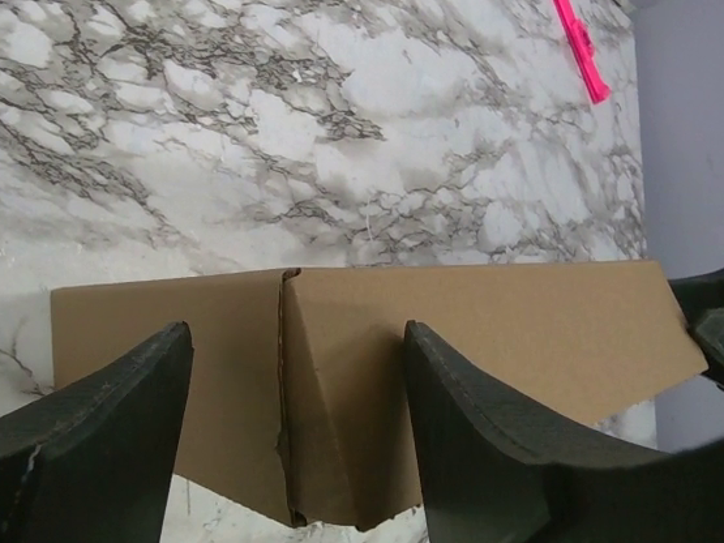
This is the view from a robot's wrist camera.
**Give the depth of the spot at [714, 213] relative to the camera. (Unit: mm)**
The spot at [714, 213] sits about 813 mm away.

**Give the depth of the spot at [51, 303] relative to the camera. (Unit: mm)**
The spot at [51, 303] sits about 259 mm away.

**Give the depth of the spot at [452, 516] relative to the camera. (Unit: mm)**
The spot at [452, 516] sits about 95 mm away.

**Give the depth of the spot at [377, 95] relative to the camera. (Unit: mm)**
The spot at [377, 95] sits about 441 mm away.

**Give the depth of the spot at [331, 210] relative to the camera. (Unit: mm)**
The spot at [331, 210] sits about 397 mm away.

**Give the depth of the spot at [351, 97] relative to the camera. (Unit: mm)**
The spot at [351, 97] sits about 420 mm away.

